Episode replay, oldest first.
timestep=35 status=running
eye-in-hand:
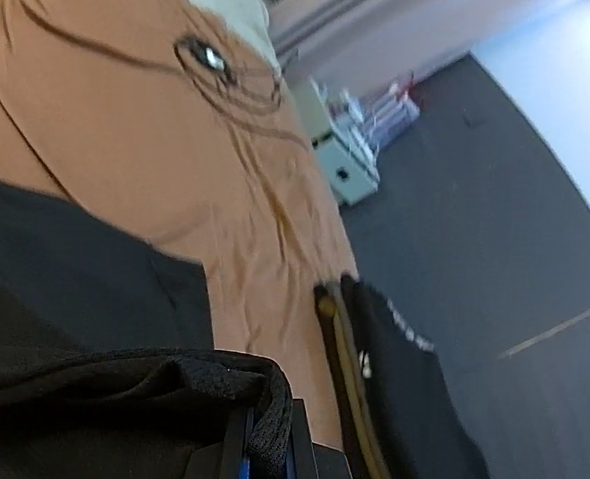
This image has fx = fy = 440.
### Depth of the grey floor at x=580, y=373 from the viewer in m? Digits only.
1.16

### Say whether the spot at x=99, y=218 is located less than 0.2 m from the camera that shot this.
No

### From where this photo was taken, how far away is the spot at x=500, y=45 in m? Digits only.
1.79

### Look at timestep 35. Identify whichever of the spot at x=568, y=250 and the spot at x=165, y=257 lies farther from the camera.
spot at x=568, y=250

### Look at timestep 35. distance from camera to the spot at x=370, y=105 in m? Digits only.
1.80

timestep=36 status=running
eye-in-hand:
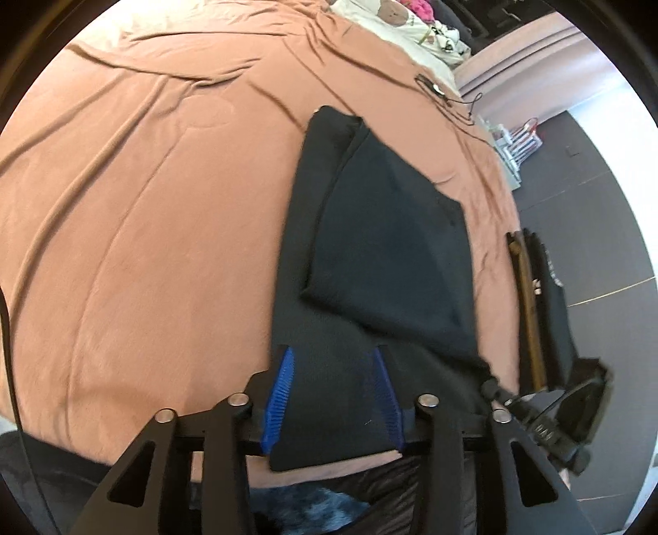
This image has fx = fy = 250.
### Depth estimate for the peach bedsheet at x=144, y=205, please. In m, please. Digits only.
0.12

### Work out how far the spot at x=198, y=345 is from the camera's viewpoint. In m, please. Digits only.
0.12

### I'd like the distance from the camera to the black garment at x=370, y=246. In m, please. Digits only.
0.19

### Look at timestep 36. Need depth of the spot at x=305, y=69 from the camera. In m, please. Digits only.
0.25

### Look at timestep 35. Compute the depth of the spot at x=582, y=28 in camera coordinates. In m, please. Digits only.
1.57

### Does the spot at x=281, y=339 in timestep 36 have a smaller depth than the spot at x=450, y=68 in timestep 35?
Yes

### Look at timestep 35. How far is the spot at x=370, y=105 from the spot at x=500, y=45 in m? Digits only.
0.76

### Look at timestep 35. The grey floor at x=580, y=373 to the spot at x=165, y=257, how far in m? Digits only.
1.37

